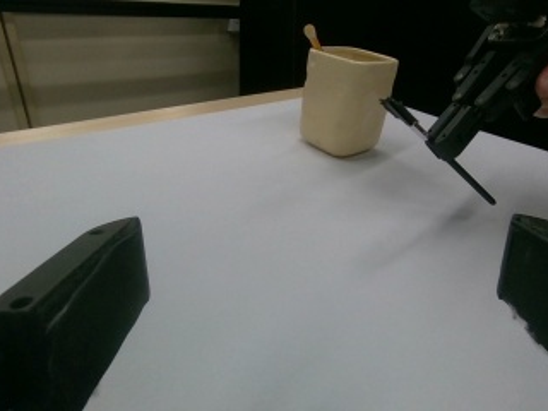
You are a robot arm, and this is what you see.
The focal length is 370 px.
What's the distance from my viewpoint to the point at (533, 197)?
0.399 m.
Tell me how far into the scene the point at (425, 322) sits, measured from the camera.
0.232 m.
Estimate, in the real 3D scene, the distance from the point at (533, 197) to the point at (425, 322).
0.267 m.
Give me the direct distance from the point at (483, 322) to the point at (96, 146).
0.391 m.
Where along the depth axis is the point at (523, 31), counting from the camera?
0.270 m.
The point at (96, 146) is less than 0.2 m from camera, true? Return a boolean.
False
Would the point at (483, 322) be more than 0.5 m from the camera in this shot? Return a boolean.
False
